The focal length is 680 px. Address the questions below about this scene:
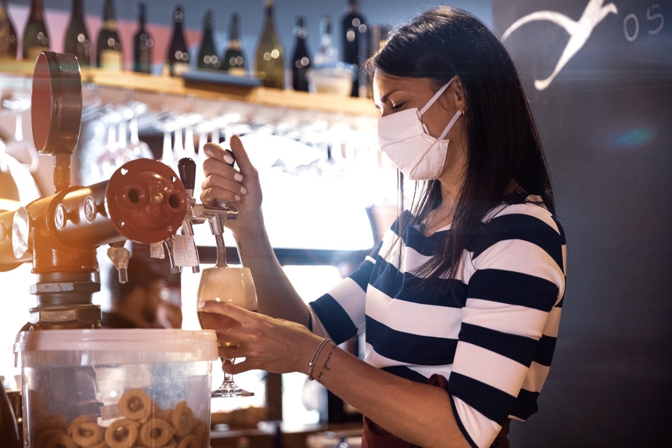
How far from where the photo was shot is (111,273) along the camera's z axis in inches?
70.1

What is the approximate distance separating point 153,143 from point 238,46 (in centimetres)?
60

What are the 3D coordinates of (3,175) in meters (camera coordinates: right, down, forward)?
(-1.14, -0.17, 2.34)

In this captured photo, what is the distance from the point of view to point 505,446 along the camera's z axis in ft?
3.72

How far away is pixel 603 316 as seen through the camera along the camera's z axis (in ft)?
4.52

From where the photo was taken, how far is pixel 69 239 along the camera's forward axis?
792 mm

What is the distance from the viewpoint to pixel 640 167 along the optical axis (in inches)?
50.6

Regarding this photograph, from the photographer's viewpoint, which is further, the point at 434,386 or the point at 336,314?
the point at 336,314

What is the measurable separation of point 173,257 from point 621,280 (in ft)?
2.96

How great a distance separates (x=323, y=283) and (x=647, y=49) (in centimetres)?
194

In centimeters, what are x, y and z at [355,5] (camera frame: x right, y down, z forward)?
(10, -110, 342)

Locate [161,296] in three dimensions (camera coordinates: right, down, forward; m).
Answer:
(-0.44, 0.18, 1.73)

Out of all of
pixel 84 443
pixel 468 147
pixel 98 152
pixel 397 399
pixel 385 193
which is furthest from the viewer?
pixel 385 193

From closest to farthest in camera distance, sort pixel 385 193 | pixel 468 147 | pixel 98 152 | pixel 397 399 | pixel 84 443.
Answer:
1. pixel 84 443
2. pixel 397 399
3. pixel 468 147
4. pixel 98 152
5. pixel 385 193

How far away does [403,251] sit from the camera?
127cm

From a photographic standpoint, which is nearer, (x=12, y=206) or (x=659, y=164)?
(x=12, y=206)

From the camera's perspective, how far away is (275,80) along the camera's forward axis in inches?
129

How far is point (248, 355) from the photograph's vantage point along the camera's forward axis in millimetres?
954

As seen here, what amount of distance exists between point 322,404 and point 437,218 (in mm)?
1908

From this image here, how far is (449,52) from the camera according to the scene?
3.94 ft

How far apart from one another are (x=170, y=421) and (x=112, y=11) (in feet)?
8.44

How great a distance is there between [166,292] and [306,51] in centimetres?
203
